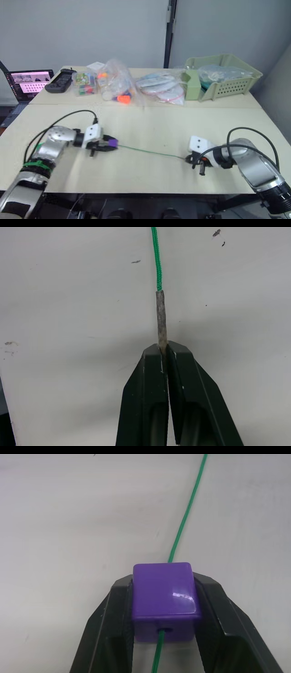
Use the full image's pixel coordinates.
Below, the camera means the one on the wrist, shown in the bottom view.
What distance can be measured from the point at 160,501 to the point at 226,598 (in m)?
0.103

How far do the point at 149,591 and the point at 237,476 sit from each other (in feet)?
0.448

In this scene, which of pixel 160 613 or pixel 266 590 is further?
pixel 266 590

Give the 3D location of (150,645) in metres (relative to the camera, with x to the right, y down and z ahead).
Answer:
(0.002, 0.041, 0.090)

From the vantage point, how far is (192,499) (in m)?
0.142

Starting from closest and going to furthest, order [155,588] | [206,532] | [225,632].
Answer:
[225,632] → [155,588] → [206,532]

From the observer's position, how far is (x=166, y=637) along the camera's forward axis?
8.8 centimetres

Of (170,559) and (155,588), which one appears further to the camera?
(170,559)

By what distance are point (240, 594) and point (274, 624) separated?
21 millimetres

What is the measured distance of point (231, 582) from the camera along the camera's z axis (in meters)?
0.106

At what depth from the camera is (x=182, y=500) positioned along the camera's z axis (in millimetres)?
143

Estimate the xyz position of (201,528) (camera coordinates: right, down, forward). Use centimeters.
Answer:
(4.0, -2.4, 12.8)

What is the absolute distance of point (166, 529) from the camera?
13.0 cm

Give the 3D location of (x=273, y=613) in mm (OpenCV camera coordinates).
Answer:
(69, 27, 94)

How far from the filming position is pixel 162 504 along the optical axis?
5.65 inches

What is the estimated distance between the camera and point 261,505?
0.136 meters

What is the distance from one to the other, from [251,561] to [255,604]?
0.029 metres

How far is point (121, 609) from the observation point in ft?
0.213

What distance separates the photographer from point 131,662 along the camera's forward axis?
0.069m

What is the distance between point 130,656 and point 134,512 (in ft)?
0.355

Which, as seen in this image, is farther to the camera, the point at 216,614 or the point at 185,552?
the point at 185,552

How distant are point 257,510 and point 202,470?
5.9 centimetres

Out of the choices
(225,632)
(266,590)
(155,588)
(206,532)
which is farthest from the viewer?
(206,532)
